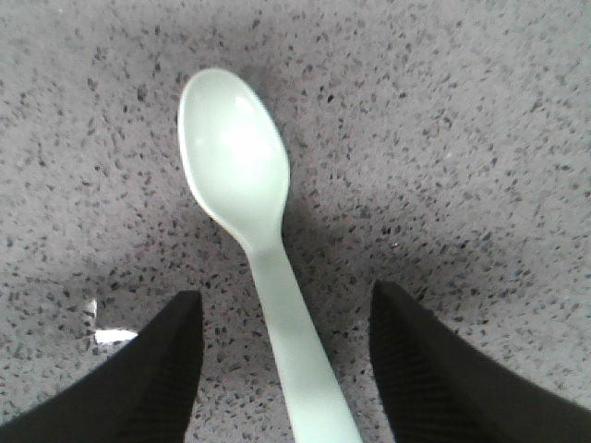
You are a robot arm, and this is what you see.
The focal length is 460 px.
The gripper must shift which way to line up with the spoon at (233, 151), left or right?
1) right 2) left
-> 2
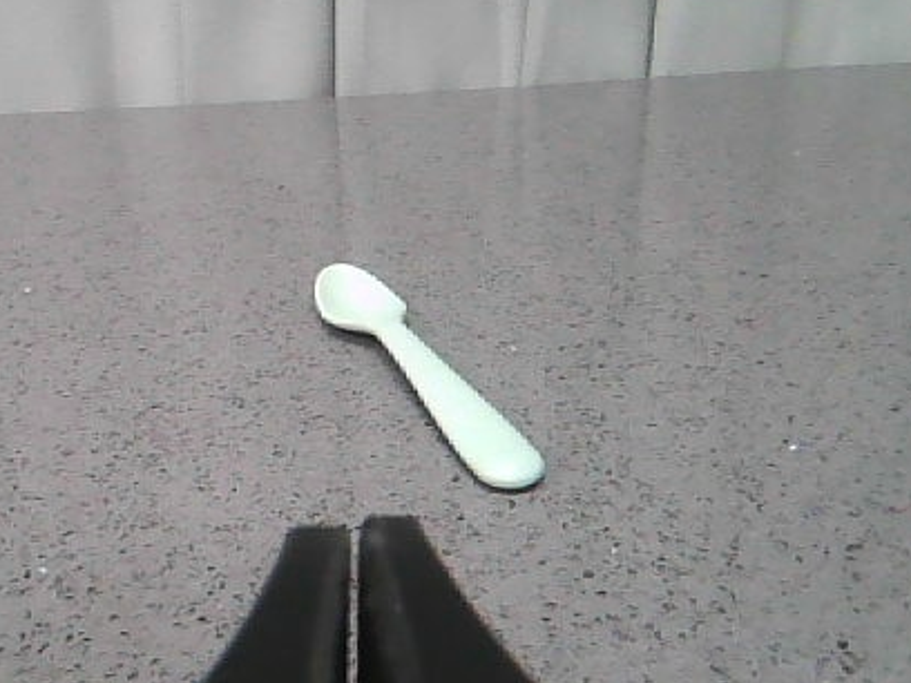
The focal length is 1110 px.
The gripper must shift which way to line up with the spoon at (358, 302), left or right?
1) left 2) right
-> 2
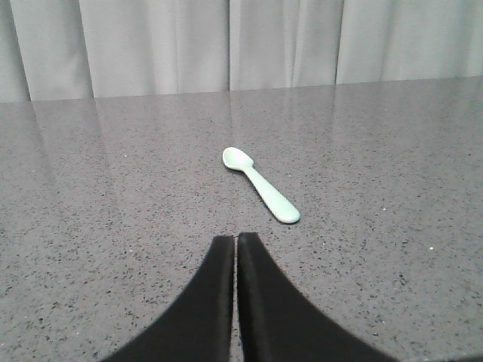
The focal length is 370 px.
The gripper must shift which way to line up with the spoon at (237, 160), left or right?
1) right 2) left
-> 1
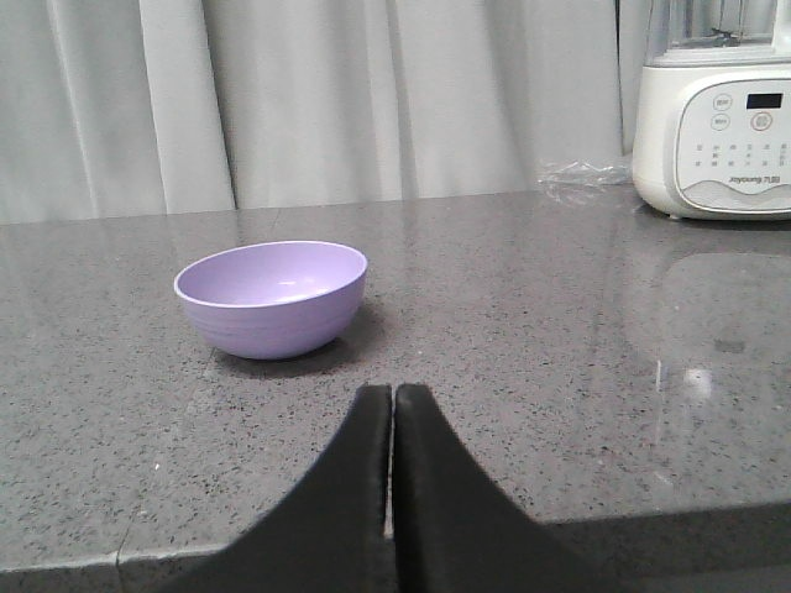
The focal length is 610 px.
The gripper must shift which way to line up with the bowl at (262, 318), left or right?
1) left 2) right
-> 1
